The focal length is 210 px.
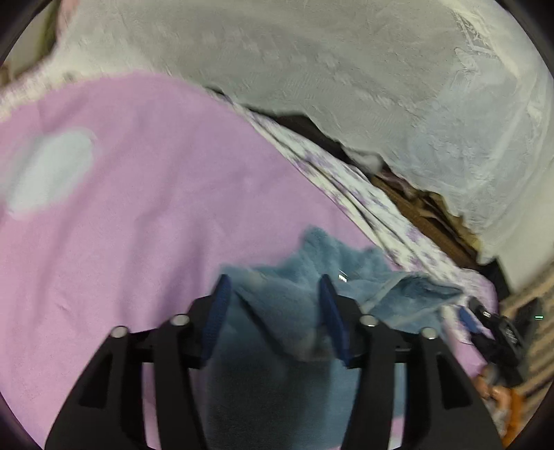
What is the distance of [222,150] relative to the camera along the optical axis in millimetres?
294

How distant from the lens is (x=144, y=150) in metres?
0.222

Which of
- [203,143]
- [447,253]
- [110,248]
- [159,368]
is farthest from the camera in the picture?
[447,253]

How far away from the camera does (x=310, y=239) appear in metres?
0.245

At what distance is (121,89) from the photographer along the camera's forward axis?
0.919ft

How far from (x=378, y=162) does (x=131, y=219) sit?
0.562m

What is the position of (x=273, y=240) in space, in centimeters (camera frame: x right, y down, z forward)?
(-0.2, 1.4, 24.1)

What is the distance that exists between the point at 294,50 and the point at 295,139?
0.231m

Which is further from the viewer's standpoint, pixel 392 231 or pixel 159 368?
pixel 392 231

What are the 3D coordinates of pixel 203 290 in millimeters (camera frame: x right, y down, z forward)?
(-60, 52, 165)

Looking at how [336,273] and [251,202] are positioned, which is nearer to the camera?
[336,273]

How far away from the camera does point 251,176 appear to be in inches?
11.61

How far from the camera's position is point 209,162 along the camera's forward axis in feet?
0.871

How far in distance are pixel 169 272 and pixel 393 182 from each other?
58.8 cm

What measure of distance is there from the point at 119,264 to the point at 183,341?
0.387ft

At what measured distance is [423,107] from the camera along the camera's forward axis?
1.229ft

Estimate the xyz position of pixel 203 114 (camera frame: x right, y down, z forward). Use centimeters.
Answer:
(-12.8, -20.1, 32.4)

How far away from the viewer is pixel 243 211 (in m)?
0.246

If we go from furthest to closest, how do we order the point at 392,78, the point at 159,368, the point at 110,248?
the point at 392,78 → the point at 110,248 → the point at 159,368

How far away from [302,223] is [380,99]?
1.292ft

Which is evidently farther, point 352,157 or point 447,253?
point 447,253

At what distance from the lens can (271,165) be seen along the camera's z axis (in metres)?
0.333

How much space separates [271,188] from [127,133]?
230mm

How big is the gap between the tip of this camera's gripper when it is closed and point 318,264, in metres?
0.106

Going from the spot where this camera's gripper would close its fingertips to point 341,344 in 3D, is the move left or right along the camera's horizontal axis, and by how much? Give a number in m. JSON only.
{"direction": "right", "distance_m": 0.023}

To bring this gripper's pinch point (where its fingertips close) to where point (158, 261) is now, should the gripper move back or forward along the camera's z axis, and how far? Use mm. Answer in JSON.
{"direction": "forward", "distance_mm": 25}

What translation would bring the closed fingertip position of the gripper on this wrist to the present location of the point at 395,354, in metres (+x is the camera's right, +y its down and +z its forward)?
(0.038, 0.006, -0.079)
